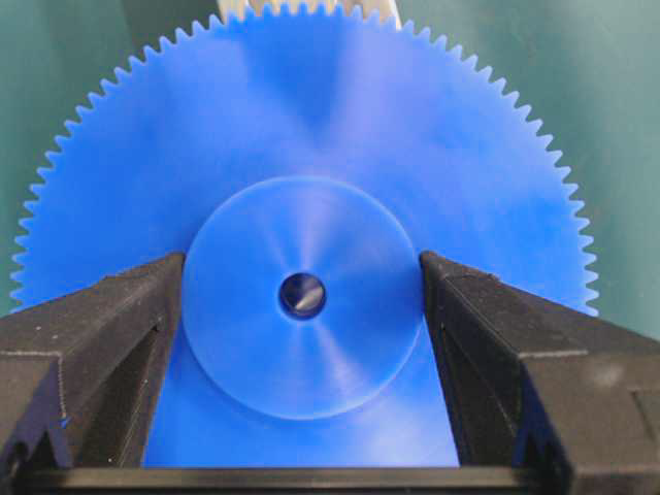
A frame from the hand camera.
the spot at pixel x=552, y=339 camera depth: 100 mm
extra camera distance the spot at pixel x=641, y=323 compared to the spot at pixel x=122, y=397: 113 mm
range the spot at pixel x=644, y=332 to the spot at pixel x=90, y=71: 245 mm
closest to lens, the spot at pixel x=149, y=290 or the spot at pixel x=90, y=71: the spot at pixel x=149, y=290
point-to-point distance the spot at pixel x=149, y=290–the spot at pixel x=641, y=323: 193 mm
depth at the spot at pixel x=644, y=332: 247 mm
